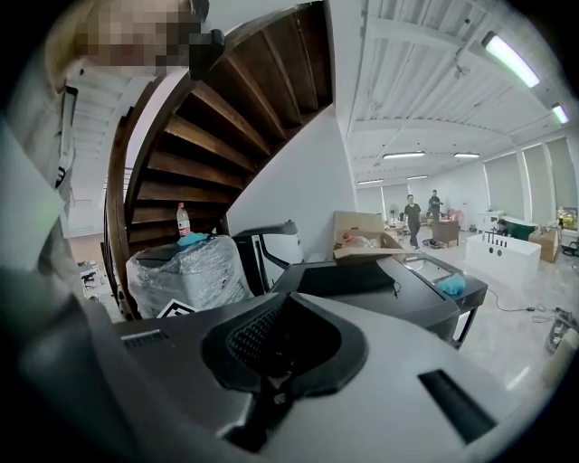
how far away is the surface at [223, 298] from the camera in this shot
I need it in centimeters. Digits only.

58.7

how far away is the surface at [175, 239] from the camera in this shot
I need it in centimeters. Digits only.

139.6

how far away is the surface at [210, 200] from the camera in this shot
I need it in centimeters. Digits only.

143.9

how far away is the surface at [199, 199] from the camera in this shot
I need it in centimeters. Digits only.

129.3

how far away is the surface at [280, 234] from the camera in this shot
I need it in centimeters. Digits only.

120.6

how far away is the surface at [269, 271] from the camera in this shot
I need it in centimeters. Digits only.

118.7

